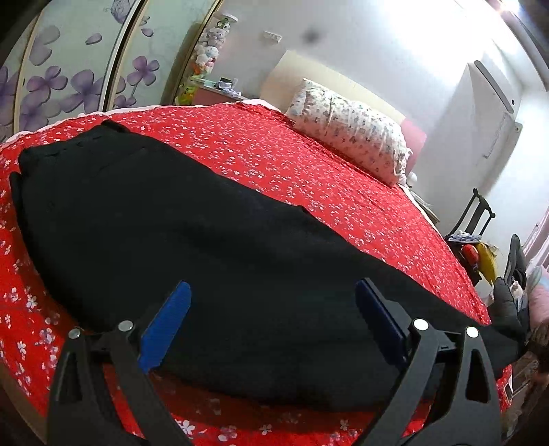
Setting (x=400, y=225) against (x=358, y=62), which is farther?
(x=358, y=62)

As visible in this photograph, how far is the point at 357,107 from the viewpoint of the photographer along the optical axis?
1037 millimetres

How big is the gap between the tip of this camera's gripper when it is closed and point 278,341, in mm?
47

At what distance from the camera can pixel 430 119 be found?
4.628 ft

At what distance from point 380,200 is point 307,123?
61.0 cm

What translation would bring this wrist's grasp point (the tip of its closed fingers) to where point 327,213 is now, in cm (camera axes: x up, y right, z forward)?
(5.8, 10.5, 26.7)

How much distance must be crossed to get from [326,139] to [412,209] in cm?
62.9

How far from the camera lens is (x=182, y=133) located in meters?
0.394

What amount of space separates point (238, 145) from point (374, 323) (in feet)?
1.561

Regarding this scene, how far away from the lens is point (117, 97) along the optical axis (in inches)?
41.60

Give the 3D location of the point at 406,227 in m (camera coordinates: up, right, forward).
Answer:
(-0.008, 0.469, 0.637)

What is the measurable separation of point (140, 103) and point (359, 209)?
1.912 meters

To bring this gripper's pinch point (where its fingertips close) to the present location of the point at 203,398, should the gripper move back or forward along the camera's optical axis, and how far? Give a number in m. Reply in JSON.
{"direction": "back", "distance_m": 0.042}

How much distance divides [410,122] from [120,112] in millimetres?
2075

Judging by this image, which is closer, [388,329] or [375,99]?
[388,329]

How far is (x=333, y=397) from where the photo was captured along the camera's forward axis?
106mm

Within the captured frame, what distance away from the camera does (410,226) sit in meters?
0.676

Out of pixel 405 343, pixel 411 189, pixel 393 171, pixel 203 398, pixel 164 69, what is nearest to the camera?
pixel 405 343

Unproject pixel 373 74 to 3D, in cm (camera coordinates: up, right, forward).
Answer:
(133.5, 89.0, 135.8)

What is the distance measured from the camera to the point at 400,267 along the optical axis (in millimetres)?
370

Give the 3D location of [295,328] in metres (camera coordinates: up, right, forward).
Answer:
(-0.078, 0.017, 0.145)

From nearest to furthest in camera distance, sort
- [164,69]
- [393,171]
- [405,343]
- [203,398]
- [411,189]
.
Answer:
1. [405,343]
2. [203,398]
3. [393,171]
4. [164,69]
5. [411,189]

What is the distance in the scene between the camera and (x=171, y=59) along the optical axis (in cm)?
129.5

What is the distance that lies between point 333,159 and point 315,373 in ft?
3.073

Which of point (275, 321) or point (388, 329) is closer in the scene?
point (388, 329)

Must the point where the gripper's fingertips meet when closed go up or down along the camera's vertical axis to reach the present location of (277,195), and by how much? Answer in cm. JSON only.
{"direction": "up", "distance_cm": 8.5}

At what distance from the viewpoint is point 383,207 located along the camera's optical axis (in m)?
0.685
